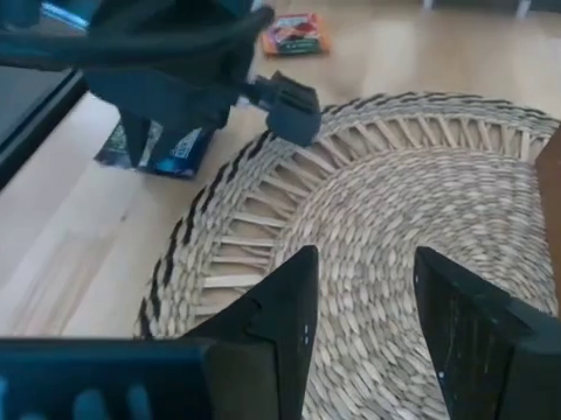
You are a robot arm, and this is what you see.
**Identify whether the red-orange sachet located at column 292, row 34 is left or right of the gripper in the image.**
Left

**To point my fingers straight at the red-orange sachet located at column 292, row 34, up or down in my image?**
Up

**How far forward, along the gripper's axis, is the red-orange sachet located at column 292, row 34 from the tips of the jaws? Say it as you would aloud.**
Three hundred sixteen millimetres

